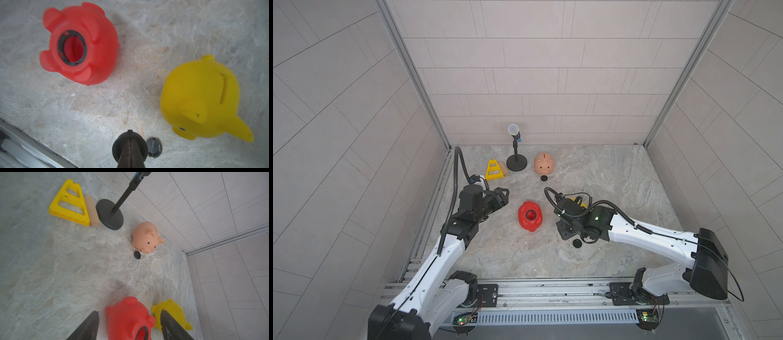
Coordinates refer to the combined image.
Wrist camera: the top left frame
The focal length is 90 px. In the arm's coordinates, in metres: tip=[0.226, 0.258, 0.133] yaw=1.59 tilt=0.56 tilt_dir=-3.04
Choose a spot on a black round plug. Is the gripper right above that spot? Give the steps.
Black round plug: pixel (116, 147)
Spot straight below the gripper: (133, 118)
Offset right in the picture: about -0.013 m
Offset up in the picture: about -0.002 m
Picture right, in the arm's axes = (cos(yaw), sin(yaw)) = (cos(1.59), sin(1.59)) = (-0.019, 1.000)
Picture up, in the arm's axes = (-sin(yaw), cos(yaw)) = (-1.000, -0.019)
Move = offset right * picture right + offset up * picture up = -0.013 * (-0.019, 1.000) + (-0.002) * (-1.000, -0.019) = (0.002, -0.013) m
Target = tip + move = (0.226, 0.258) + (0.002, -0.013) = (0.228, 0.245) m
Length of the move = sqrt(0.002^2 + (-0.013)^2) = 0.013 m
Lined up (within 0.02 m)? 0.013 < 0.02, so yes
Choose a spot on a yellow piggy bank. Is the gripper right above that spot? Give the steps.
Yellow piggy bank: pixel (201, 98)
Spot straight below the gripper: (133, 118)
Offset right in the picture: about 0.083 m
Offset up in the picture: about 0.041 m
Picture right, in the arm's axes = (cos(yaw), sin(yaw)) = (cos(1.59), sin(1.59)) = (-0.019, 1.000)
Picture up, in the arm's axes = (-sin(yaw), cos(yaw)) = (-1.000, -0.019)
Move = offset right * picture right + offset up * picture up = 0.083 * (-0.019, 1.000) + 0.041 * (-1.000, -0.019) = (-0.043, 0.082) m
Target = tip + move = (0.226, 0.258) + (-0.043, 0.082) = (0.183, 0.340) m
Length of the move = sqrt((-0.043)^2 + 0.082^2) = 0.093 m
Lined up (within 0.02 m)? 0.093 >= 0.02, so no
